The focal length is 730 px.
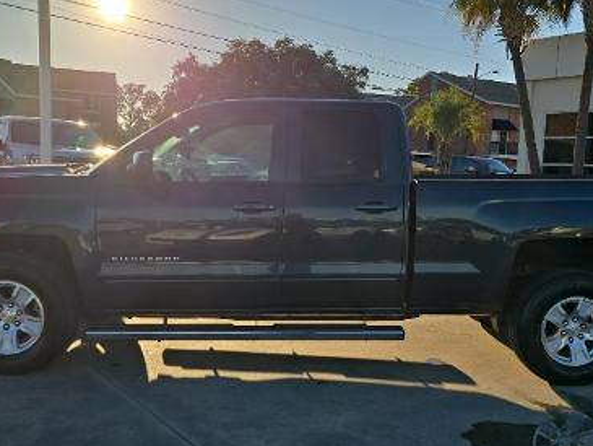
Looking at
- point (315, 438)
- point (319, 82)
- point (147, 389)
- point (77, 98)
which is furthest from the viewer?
point (77, 98)

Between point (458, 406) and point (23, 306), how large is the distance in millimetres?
3086

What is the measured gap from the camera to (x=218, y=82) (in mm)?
43440

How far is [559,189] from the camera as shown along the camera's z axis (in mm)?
5167

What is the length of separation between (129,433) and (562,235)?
126 inches

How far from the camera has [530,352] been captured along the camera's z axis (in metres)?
5.18

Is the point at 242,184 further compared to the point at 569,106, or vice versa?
the point at 569,106

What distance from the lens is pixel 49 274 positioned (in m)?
5.21

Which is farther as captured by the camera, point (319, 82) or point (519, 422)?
point (319, 82)

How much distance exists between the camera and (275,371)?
547cm

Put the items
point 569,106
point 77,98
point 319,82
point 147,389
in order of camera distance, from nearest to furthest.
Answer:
point 147,389, point 569,106, point 319,82, point 77,98

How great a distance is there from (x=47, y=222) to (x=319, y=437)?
7.91 ft

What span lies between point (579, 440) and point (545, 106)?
19806 millimetres

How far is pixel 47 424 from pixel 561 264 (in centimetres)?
371

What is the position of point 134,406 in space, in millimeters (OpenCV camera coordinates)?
(-1027, 1162, 4699)

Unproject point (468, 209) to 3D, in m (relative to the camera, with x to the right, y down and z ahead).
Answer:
(1.21, -0.10, 5.12)

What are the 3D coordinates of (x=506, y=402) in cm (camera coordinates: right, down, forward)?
(142, 121, 483)

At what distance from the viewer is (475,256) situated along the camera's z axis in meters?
5.14

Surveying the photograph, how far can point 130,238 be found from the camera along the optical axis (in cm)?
514

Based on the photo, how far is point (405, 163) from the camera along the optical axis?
521cm

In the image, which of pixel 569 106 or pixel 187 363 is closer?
pixel 187 363

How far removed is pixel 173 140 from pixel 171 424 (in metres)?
1.99

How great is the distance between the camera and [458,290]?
5195mm
